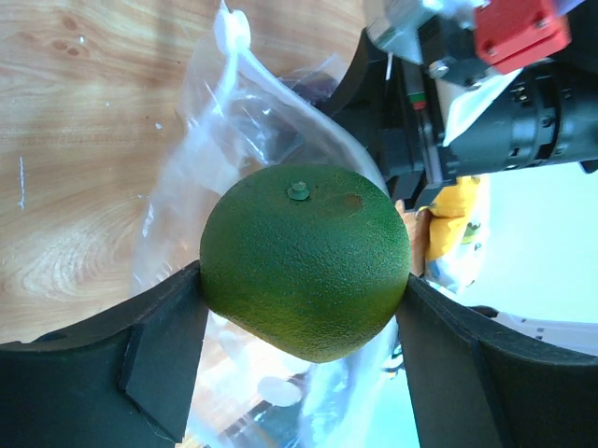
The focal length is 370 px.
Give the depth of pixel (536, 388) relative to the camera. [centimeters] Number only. 5.6
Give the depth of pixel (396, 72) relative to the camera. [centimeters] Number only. 17.4
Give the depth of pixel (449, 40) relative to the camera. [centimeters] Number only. 11.2
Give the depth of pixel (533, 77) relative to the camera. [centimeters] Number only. 17.9
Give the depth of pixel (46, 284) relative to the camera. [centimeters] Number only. 17.0
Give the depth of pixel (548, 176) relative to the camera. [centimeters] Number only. 68.5
